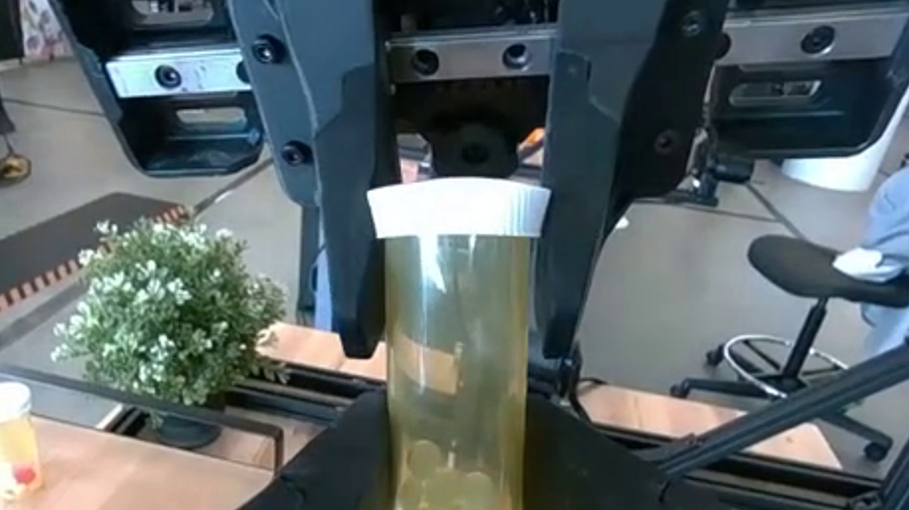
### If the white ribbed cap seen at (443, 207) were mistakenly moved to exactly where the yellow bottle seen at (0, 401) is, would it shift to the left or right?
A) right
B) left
B)

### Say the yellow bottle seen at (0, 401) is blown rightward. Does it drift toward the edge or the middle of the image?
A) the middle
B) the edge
A)

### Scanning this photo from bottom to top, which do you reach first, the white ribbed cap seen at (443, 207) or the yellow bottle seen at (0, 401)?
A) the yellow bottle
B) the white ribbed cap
A)

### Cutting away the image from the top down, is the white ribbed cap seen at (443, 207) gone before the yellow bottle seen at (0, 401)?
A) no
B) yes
B)

